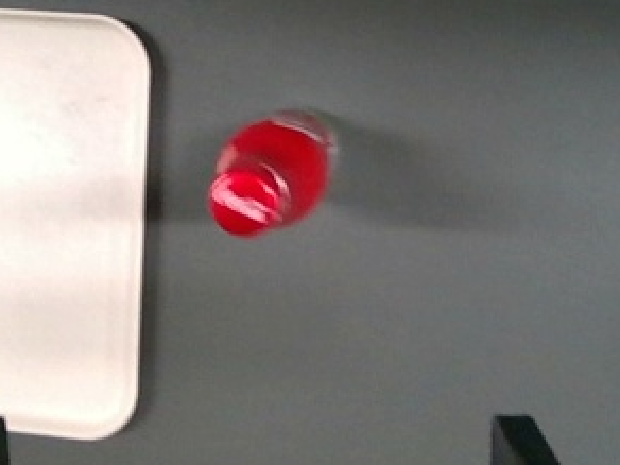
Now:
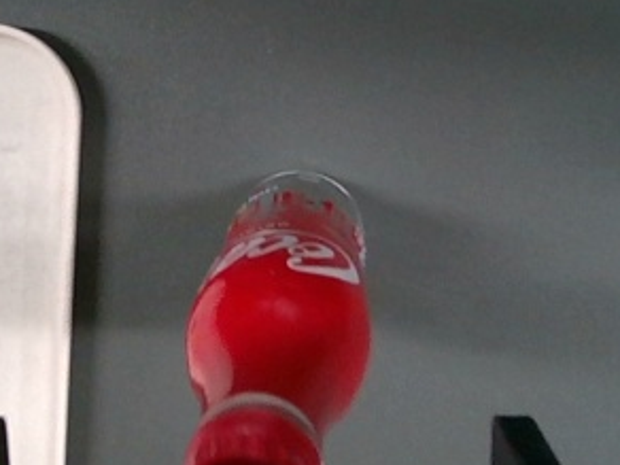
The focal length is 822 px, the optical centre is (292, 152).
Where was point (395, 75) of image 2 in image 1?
[354, 39]
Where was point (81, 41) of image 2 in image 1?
[149, 25]
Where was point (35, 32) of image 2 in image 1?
[122, 20]
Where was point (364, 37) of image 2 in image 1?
[332, 15]
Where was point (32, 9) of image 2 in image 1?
[119, 4]
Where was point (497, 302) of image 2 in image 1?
[432, 193]
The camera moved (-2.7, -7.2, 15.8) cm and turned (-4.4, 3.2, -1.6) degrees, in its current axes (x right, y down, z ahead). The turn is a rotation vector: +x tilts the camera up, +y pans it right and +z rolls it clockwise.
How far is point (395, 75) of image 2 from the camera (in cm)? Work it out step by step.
Match in image 1: (354, 39)
Lens distortion: small
Corrected for the turn = (354, 39) rotated by (4.4, -3.2, 1.6) degrees = (313, -25)
Parallax in y = -25 − 75 = -100 px
Pixels from centre = -25 − 152 = -177 px
Depth = (focal length × move down − pixels from centre × move ahead) / parallax = (822 × (-7.2) − (-177) × 15.8) / (-100) = (-5918.4 − (-2796.6)) / (-100) = -3121.8 / (-100) = 31.2 cm
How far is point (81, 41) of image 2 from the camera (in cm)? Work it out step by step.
Match in image 1: (149, 25)
Lens distortion: small
Corrected for the turn = (149, 25) rotated by (4.4, -3.2, 1.6) degrees = (103, -47)
Parallax in y = -47 − 41 = -88 px
Pixels from centre = -47 − 152 = -199 px
Depth = (focal length × move down − pixels from centre × move ahead) / parallax = (822 × (-7.2) − (-199) × 15.8) / (-88) = (-5918.4 − (-3144.2)) / (-88) = -2774.2 / (-88) = 31.5 cm
